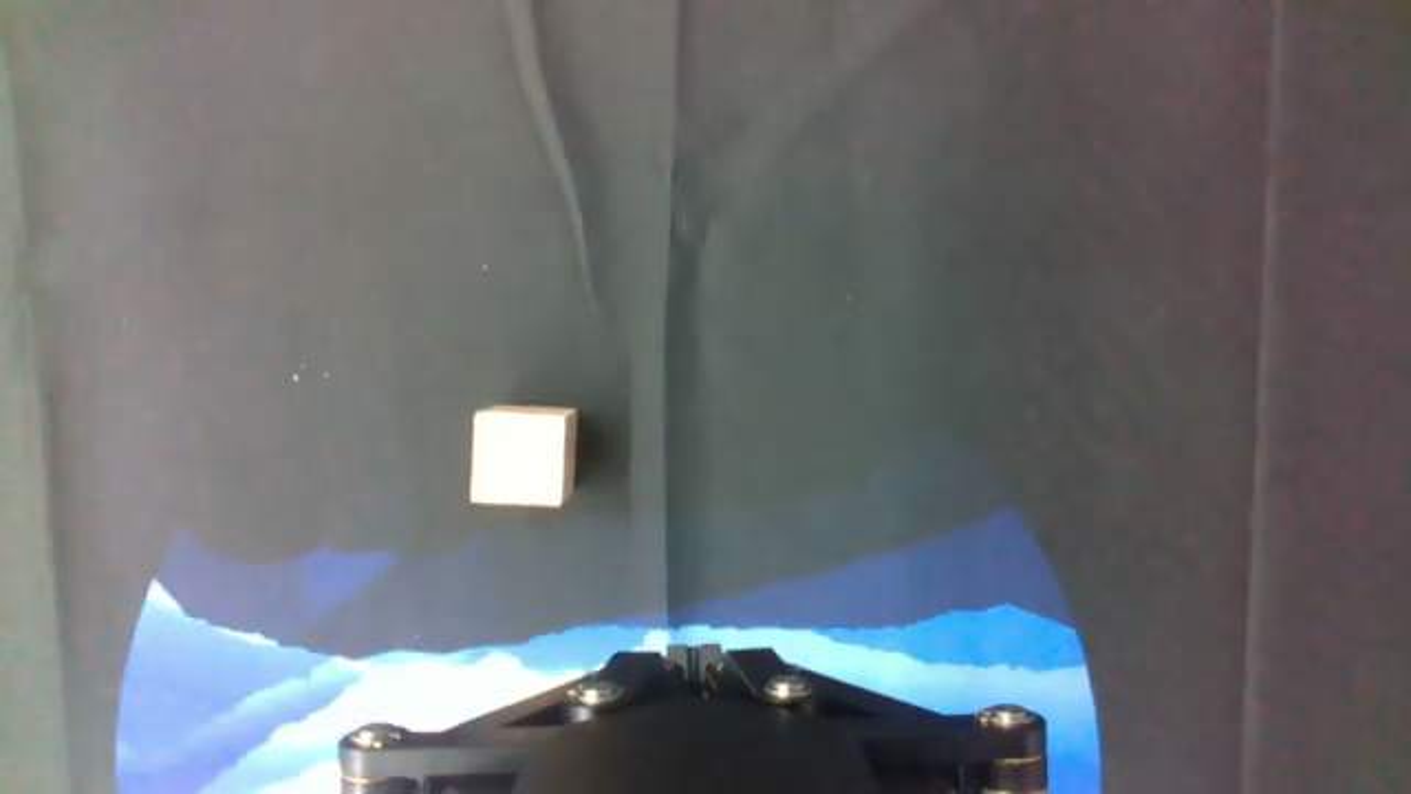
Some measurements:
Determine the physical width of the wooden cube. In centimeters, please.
3.3cm
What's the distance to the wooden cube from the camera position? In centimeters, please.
32.5cm
